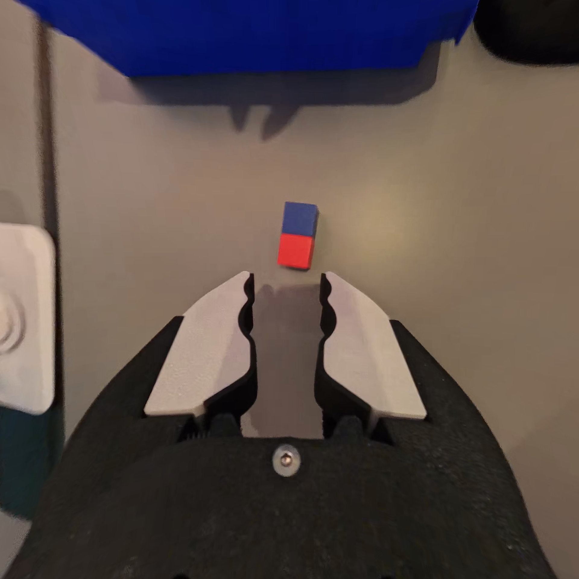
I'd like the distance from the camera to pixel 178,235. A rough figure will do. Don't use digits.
twenty-four centimetres
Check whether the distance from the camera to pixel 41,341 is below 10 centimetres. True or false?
false
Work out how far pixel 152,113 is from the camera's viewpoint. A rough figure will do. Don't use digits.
twenty-three centimetres
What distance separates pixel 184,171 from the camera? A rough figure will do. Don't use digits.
twenty-three centimetres
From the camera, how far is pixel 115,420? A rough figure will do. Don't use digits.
six centimetres
